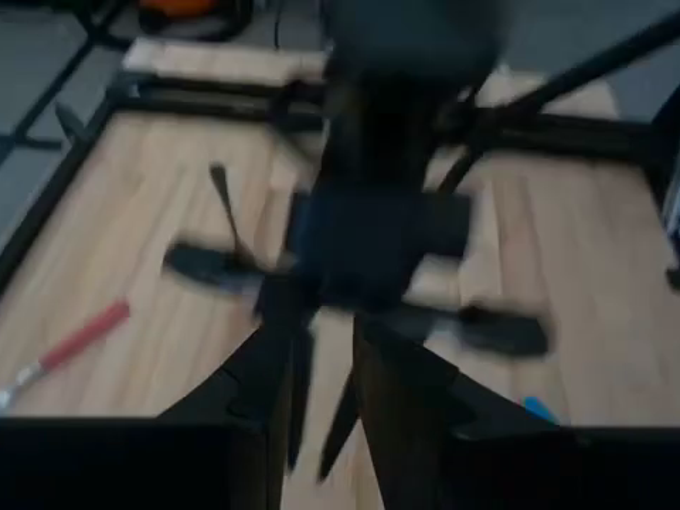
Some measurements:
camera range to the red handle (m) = 0.46
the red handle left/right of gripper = left
